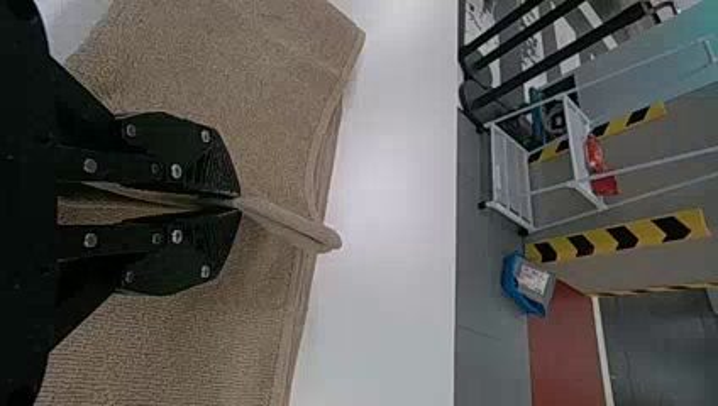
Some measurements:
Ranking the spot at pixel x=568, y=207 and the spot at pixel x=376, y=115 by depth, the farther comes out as the spot at pixel x=568, y=207.
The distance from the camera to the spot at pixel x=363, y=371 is 0.29 m.
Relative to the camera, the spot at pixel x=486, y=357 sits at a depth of 1.64 m.
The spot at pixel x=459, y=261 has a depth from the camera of 1.72 m.
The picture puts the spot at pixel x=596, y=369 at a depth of 2.25 m.
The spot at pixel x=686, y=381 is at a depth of 3.21 m.
